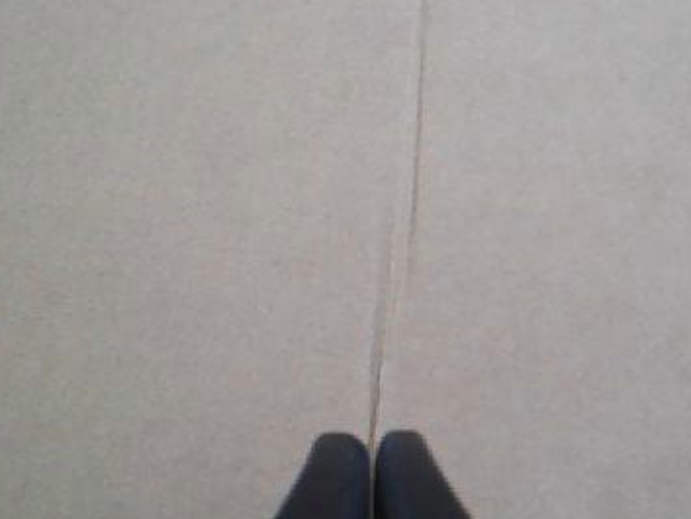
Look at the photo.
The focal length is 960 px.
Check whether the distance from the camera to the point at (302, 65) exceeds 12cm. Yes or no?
Yes.
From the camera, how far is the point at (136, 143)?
25.1cm.
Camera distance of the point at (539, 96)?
25.1cm.
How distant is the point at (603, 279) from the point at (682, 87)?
5.7cm.
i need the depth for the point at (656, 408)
22.5cm.
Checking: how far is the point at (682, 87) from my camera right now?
24.9cm.
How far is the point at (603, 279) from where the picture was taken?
23.5cm.
